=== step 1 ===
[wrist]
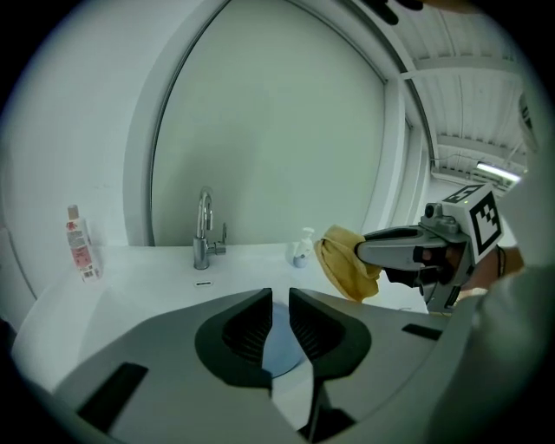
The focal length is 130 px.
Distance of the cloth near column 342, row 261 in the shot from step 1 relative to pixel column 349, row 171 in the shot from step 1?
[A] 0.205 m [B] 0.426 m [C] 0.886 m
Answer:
C
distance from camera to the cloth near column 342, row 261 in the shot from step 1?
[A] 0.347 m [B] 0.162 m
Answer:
B
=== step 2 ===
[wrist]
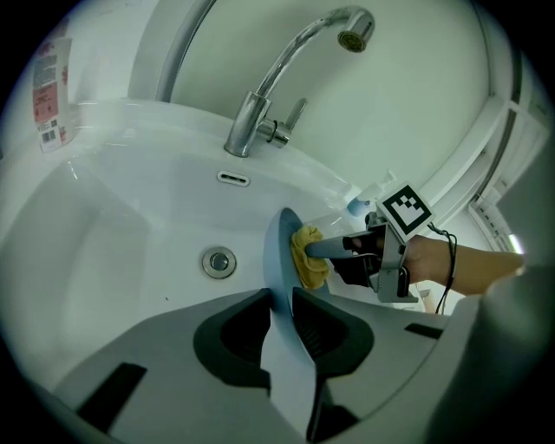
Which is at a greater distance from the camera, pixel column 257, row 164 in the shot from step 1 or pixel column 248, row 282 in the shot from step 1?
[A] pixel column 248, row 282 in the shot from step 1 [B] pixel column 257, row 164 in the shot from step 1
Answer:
B
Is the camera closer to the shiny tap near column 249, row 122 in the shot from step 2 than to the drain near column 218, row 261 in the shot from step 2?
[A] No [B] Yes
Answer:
B
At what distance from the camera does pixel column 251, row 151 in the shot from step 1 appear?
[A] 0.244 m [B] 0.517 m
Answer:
B
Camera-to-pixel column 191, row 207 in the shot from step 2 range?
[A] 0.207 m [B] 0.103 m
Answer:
A
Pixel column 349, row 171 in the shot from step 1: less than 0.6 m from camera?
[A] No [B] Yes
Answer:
A
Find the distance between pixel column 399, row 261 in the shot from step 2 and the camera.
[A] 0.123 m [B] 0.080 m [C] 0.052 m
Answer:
A
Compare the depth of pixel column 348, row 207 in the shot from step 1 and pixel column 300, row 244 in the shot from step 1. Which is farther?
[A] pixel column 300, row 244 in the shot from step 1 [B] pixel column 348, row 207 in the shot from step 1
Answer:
B
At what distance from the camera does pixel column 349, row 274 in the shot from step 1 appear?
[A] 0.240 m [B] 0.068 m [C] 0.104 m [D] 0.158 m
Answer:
D
